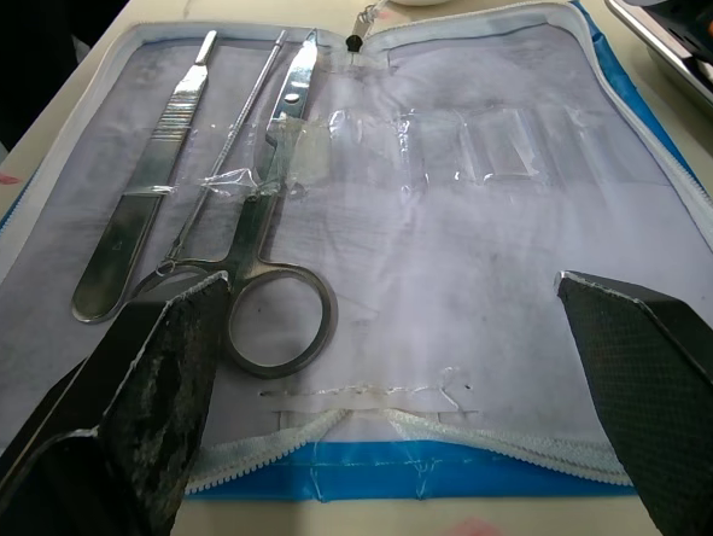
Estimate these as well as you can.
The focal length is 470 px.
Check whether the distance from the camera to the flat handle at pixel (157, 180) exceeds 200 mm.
No
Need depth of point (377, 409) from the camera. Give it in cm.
It's about 8.6 cm away.
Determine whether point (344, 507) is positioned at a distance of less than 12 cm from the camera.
Yes
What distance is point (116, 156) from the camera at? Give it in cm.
Roughly 13.0 cm from the viewpoint.
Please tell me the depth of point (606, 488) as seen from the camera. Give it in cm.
The camera is 7.9 cm from point (606, 488).
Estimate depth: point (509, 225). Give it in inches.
It's 4.3 in away.
